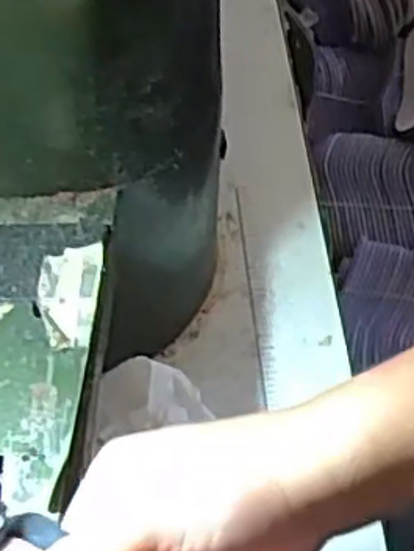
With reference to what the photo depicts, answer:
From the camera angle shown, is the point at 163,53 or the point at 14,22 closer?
the point at 14,22

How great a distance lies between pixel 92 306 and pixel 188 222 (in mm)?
200

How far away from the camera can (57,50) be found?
38.8 cm

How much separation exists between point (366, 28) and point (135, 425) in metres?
1.14

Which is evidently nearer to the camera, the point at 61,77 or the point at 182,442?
the point at 182,442

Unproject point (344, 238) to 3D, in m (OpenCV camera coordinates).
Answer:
(0.208, -0.057, 1.320)

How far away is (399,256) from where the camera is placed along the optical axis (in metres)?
1.24

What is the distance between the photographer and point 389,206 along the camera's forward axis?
134.0cm

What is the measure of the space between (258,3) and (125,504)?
0.63m

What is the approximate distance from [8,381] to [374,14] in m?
1.26

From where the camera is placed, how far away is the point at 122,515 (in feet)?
1.08

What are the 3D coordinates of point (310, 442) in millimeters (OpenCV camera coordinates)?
(38, 61, 325)

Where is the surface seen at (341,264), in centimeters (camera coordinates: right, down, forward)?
(20.7, -1.7, 134.5)

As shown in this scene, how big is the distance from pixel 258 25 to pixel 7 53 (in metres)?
0.51

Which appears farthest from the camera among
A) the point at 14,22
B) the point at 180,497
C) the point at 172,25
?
the point at 172,25

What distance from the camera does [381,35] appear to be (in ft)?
4.88

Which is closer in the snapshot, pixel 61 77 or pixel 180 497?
pixel 180 497

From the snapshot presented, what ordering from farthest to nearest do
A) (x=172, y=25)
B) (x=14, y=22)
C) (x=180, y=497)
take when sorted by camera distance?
(x=172, y=25)
(x=14, y=22)
(x=180, y=497)

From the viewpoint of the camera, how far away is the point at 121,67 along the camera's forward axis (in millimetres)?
407

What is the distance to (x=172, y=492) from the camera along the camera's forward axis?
324mm

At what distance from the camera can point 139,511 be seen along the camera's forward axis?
324 mm

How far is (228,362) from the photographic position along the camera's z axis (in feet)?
2.03

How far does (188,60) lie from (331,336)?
10.21 inches
